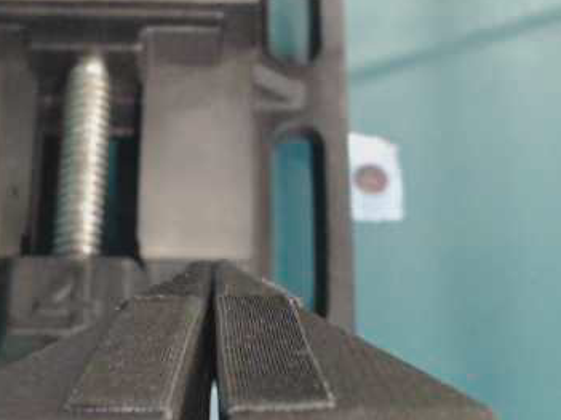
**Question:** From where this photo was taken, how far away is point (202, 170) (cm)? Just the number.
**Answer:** 29.7

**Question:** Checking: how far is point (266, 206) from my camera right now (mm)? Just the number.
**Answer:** 310

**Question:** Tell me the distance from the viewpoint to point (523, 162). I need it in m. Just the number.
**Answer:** 0.334

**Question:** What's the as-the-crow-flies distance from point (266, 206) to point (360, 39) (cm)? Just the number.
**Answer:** 7.5

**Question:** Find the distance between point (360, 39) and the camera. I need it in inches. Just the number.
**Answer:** 13.7

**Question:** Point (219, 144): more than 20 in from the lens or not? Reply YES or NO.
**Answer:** NO

